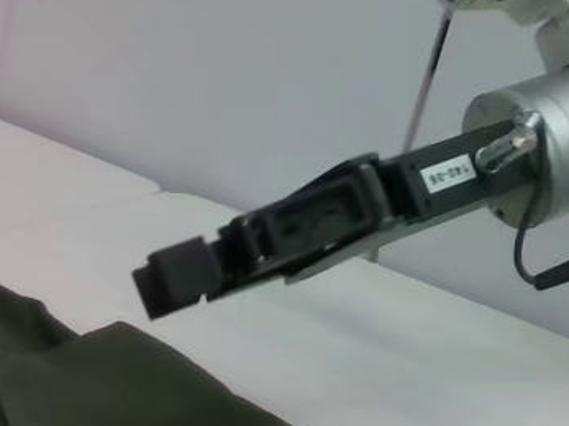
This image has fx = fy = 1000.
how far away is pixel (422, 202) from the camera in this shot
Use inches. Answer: Around 15.2 in.
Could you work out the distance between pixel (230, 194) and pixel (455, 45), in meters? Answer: Looks like 0.236 m.
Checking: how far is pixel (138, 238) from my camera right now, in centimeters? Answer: Roughly 72.0 cm.
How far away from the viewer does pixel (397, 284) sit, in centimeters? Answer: It's roughly 78.6 cm from the lens.
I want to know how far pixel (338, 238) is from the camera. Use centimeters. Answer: 38.4 cm, roughly.
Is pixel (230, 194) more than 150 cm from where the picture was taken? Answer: no
